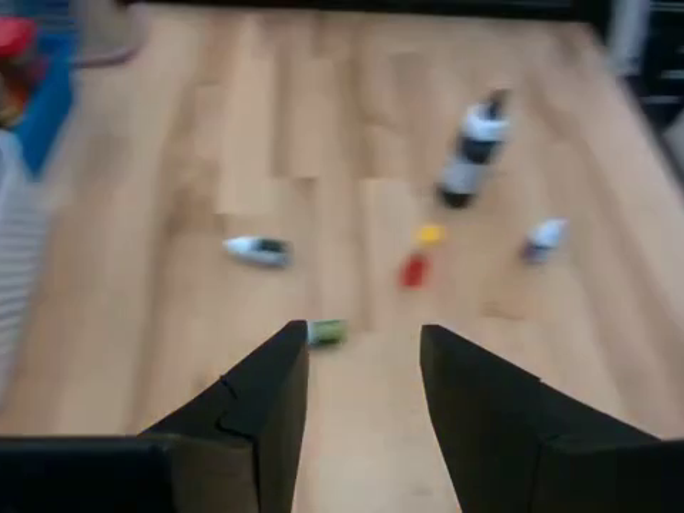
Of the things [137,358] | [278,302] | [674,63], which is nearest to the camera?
[137,358]

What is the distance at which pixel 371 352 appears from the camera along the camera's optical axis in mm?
345

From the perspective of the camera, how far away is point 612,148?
0.491 m

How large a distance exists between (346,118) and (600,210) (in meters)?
0.260

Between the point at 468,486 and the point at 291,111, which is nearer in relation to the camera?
the point at 468,486

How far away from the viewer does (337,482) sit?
0.968ft

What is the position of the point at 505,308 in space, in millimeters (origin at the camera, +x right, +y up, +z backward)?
(131, -42, -376)

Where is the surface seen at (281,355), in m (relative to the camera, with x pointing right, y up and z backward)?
(-0.011, -0.018, -0.085)

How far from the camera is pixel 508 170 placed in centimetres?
45.9

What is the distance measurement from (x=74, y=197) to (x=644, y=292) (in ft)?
1.631

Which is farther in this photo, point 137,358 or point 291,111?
point 291,111

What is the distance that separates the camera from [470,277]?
389mm

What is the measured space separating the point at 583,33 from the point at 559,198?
0.977 ft

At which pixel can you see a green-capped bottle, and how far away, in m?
[324,334], 0.333 m

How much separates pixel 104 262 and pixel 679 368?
1.503 feet

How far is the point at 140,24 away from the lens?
52.4cm

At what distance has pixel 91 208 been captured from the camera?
0.390 metres

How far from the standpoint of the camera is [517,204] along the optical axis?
43.7 centimetres
